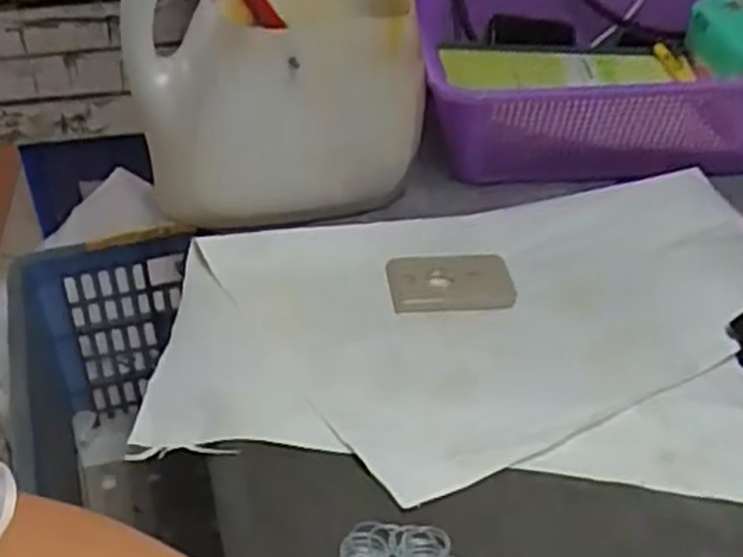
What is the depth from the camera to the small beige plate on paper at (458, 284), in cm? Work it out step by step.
Edges: (387, 286), (514, 282)
Actual size across the view ≈ 8.3 cm
Size in the image = √((514 − 387)² + (286 − 282)²) = 127 px
Focal length ≈ 870 px
Distance from the camera = focal length × actual size / size in the image = 870 × 8.3 / 127 = 56.9 cm
